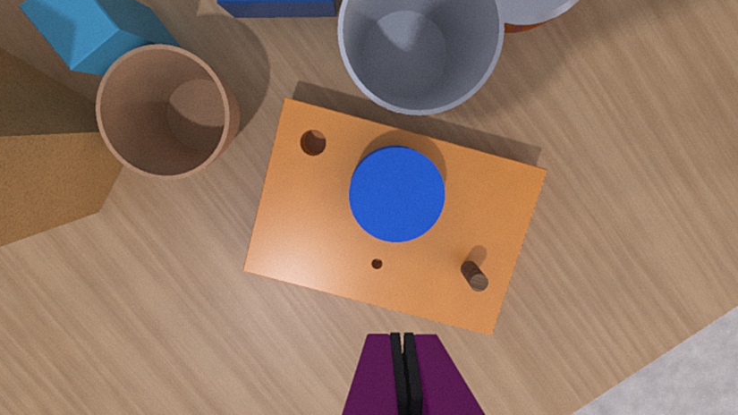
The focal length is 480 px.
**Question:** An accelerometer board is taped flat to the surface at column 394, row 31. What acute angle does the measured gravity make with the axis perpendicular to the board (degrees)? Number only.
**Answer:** 0

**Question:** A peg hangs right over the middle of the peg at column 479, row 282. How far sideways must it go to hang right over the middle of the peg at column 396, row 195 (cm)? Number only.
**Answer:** 6.8

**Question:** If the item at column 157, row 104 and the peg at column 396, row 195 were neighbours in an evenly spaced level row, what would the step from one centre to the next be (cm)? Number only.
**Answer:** 12.9

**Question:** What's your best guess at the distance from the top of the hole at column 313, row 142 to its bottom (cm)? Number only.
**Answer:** 2.4

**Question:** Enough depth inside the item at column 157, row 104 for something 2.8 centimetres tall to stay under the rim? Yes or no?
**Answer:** Yes

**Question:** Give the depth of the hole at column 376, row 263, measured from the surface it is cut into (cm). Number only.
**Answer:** 0.9

